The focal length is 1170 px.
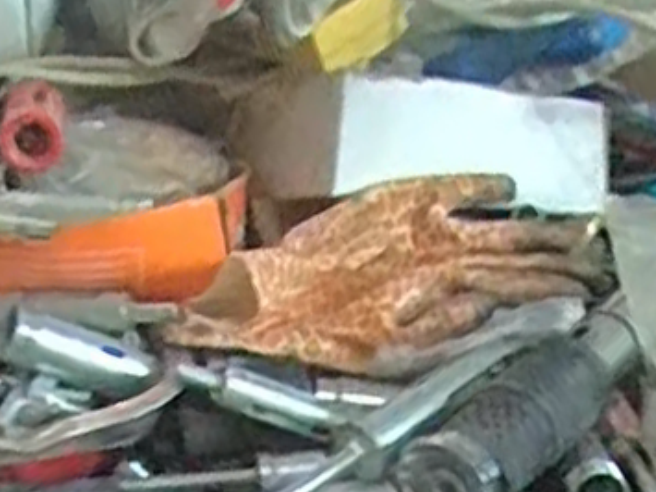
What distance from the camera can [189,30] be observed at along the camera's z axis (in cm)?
61.6

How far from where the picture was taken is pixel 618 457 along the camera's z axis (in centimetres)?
51.9

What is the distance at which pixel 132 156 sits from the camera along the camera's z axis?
59.2 centimetres

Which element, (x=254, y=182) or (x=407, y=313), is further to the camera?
(x=254, y=182)

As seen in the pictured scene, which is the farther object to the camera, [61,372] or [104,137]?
[104,137]

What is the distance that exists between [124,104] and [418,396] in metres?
0.244

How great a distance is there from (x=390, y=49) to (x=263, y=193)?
3.96 inches

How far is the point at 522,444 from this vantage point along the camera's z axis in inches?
18.59

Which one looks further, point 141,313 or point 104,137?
point 104,137

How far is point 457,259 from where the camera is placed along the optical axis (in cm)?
56.5

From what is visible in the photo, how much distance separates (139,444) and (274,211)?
169 millimetres

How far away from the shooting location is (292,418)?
1.629 feet

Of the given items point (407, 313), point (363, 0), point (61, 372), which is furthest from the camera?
point (363, 0)

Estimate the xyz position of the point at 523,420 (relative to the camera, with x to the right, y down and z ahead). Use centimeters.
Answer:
(7.9, 7.1, 47.7)

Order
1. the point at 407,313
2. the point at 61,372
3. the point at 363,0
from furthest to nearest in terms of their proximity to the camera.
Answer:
the point at 363,0
the point at 407,313
the point at 61,372

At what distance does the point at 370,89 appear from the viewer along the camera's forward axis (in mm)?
584

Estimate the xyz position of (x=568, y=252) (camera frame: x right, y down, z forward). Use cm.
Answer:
(12.0, 0.3, 59.2)

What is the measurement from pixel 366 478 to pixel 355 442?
0.052ft

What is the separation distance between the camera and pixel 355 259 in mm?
558

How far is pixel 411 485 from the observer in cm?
46.6

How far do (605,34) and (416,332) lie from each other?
200 millimetres

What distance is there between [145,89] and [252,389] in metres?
0.213

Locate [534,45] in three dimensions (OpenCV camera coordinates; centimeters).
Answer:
(10.8, -10.4, 61.9)
